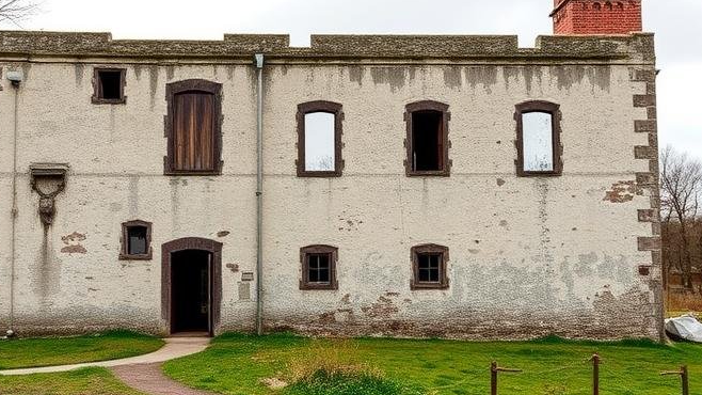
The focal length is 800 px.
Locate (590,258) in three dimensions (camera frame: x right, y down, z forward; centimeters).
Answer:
(617, 157, 2111)

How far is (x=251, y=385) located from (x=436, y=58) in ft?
36.0

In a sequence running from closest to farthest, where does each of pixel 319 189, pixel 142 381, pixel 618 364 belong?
pixel 142 381 → pixel 618 364 → pixel 319 189

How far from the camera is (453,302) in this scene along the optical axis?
816 inches

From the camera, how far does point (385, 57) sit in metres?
21.0

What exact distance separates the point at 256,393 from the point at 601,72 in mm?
13582

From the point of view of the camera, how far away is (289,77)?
68.5 feet

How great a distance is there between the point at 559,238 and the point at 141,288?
10779 millimetres

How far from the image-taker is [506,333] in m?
20.8

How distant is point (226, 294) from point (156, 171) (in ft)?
11.8

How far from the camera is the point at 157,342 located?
19126mm

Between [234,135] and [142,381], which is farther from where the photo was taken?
[234,135]

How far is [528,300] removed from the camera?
2091 centimetres

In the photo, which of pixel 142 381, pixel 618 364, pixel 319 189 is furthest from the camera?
pixel 319 189

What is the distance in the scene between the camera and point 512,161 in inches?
833

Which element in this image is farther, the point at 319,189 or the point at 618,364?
the point at 319,189

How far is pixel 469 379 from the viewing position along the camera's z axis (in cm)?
1464

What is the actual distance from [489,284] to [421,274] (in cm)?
173

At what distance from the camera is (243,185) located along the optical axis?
67.2 feet

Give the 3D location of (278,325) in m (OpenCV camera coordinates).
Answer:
(-1.83, 3.22, 20.32)

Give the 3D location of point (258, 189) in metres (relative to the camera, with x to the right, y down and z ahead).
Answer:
(-2.37, -0.21, 20.43)

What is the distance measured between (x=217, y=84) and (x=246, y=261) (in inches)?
183

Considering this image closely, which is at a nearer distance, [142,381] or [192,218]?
[142,381]
